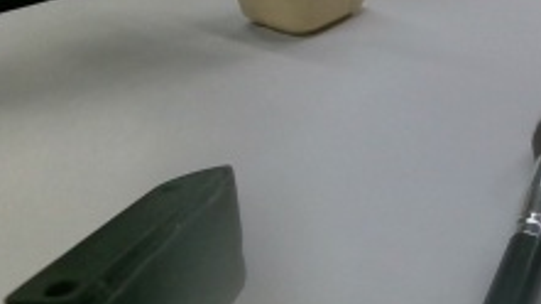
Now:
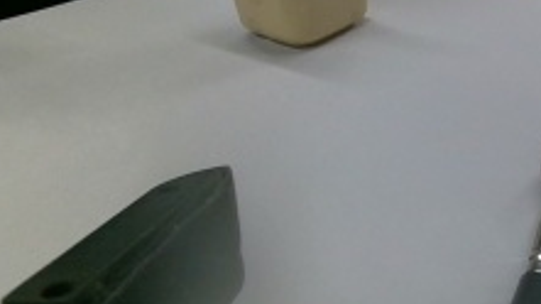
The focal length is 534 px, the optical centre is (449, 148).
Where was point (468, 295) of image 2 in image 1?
[461, 258]
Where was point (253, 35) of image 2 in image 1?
[253, 24]
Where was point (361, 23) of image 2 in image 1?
[358, 12]
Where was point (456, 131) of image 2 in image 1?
[450, 111]
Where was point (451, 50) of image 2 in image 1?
[446, 37]
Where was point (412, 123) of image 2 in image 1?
[408, 105]
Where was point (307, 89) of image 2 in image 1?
[307, 74]
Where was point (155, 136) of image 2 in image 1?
[161, 117]
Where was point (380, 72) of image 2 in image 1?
[378, 58]
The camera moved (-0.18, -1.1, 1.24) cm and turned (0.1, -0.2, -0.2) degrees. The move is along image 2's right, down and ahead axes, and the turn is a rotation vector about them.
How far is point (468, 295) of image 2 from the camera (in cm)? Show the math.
In image 1: (461, 258)
Lens distortion: small
Corrected for the turn = (461, 258) rotated by (-0.1, 0.2, 0.2) degrees = (462, 259)
Shift in y = 259 − 295 = -36 px
Pixels from centre = 259 − 148 = 111 px
Depth = (focal length × move down − pixels from centre × move ahead) / shift = (534 × (-1.1) − 111 × 1.24) / (-36) = (-587.4 − 137.64) / (-36) = -725.04 / (-36) = 20.1 cm
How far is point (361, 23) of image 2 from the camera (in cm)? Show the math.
In image 1: (358, 12)
Lens distortion: small
Corrected for the turn = (358, 12) rotated by (-0.1, 0.2, 0.2) degrees = (360, 13)
Shift in y = 13 − 23 = -10 px
Pixels from centre = 13 − 148 = -135 px
Depth = (focal length × move down − pixels from centre × move ahead) / shift = (534 × (-1.1) − (-135) × 1.24) / (-10) = (-587.4 − (-167.4)) / (-10) = -420 / (-10) = 42.0 cm
